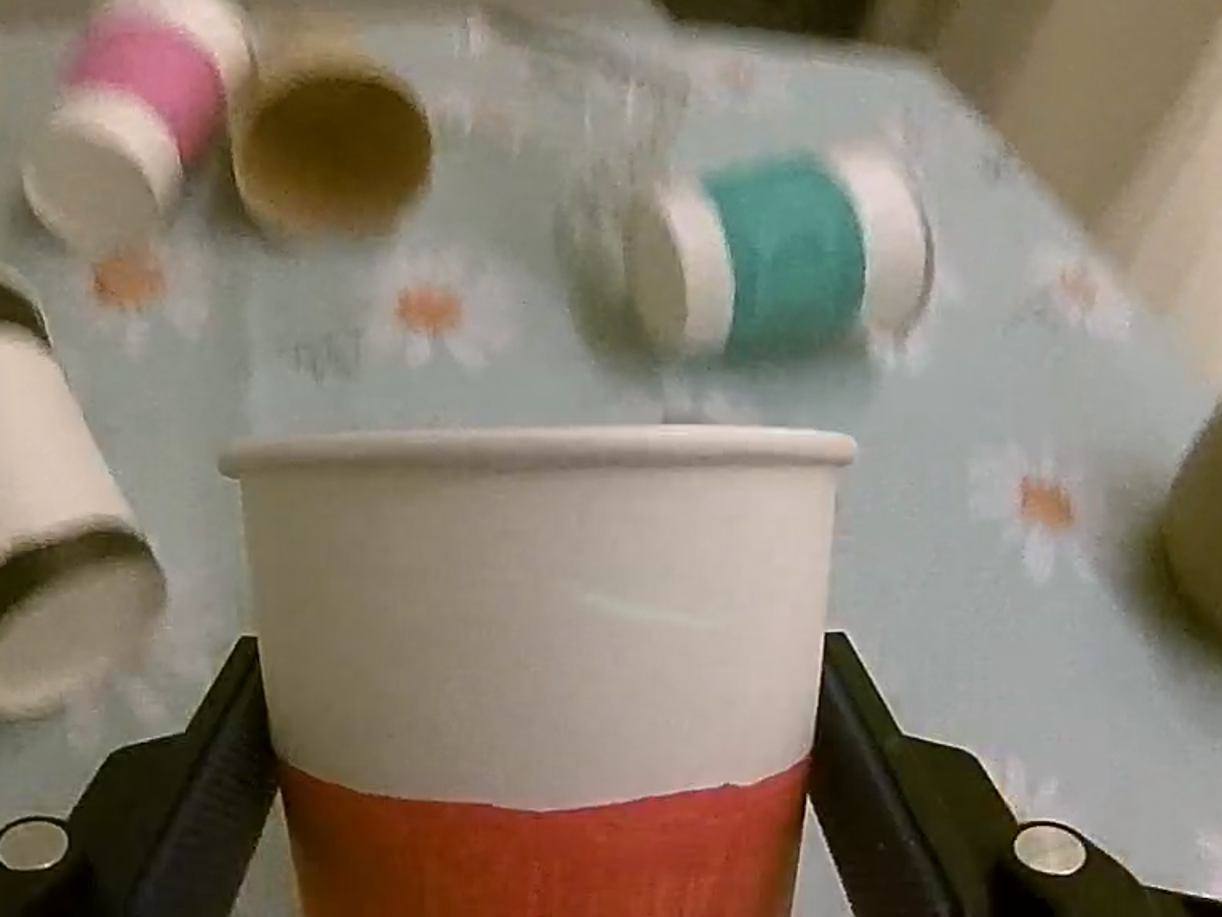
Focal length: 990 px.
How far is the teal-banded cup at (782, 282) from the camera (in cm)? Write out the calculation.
Real size ≈ 6.7 cm
Opposite edges: (759, 160), (796, 355)
Size in the image = √((796 - 759)² + (355 - 160)²) = 198 px
Depth = focal length × real size / size in the image = 990 × 6.7 / 198 = 33.5 cm
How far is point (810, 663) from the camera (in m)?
0.10
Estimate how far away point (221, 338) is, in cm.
30.7
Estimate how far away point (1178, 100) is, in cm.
83.5
